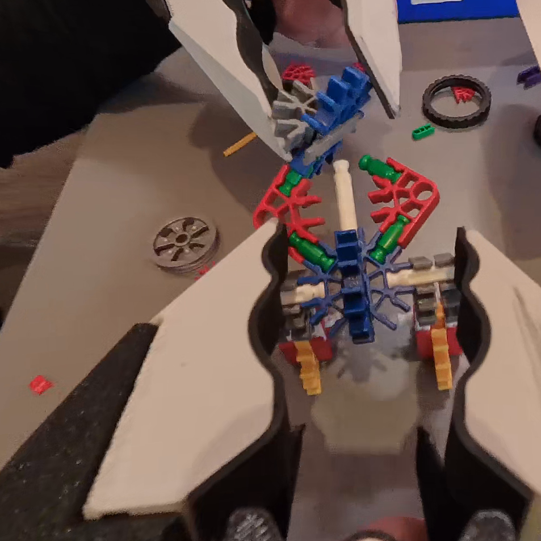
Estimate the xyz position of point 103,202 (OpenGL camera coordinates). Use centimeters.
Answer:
(-9.5, 4.1, -31.5)

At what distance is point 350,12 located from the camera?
0.138m

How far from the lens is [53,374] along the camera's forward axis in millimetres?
248

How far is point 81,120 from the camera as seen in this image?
1.252ft

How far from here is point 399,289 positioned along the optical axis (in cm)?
14.0

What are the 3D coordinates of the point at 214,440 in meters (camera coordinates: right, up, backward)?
(-0.007, -0.026, -0.073)

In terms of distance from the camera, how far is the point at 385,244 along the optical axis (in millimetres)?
140

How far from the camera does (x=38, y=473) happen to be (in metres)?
0.074

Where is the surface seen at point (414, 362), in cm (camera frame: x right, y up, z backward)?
(6.7, -4.2, -19.6)

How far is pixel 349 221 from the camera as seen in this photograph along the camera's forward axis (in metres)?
0.144

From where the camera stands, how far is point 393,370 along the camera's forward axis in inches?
7.76

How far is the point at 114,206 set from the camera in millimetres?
310
